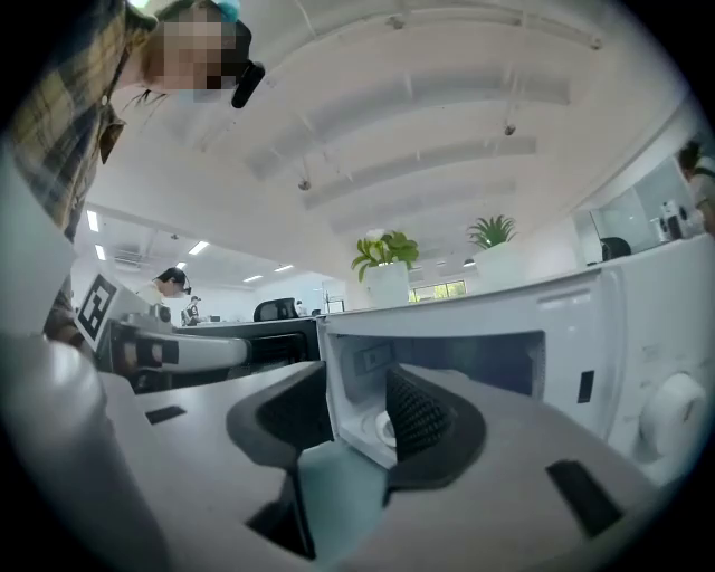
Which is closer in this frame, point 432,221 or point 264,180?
point 264,180

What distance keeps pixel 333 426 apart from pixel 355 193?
154.28 inches

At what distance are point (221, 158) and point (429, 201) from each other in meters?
4.331

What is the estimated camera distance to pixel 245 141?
1.729 metres

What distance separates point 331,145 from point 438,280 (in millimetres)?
5328

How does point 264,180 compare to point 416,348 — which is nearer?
point 416,348

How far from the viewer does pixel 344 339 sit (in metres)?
0.302

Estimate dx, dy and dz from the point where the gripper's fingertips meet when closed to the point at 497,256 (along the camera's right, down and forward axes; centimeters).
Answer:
(16.4, -8.1, 5.1)

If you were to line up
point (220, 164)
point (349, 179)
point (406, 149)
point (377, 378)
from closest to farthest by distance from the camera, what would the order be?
1. point (377, 378)
2. point (220, 164)
3. point (406, 149)
4. point (349, 179)

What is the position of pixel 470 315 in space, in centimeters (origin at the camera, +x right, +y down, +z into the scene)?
(8.6, 2.6, 11.3)

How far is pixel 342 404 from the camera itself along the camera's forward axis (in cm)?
26.3

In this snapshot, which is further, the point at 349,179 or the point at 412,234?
the point at 412,234

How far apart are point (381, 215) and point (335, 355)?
14.386ft

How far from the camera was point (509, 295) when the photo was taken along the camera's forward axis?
92 millimetres

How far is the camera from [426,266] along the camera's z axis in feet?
19.484

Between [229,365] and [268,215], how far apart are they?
10.998 ft

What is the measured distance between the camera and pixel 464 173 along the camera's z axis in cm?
288.1

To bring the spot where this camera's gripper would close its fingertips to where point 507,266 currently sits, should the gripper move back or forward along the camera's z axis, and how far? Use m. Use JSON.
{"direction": "forward", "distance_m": 0.045}

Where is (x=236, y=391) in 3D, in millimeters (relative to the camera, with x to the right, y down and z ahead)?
(-46, 41, 48)

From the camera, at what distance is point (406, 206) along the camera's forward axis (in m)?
3.922

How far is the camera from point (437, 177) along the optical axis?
305.5 cm

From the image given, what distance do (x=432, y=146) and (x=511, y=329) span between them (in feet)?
11.688

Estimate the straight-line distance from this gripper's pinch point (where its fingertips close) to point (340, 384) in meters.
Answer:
0.211

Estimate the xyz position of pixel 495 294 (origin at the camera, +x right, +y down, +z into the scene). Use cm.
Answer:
(9.6, 0.9, 9.9)

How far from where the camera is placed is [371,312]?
0.196 m

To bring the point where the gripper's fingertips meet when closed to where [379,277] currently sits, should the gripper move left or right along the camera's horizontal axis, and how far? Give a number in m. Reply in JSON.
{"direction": "right", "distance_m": 0.040}

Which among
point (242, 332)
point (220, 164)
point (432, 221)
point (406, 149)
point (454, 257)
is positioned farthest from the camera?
point (454, 257)
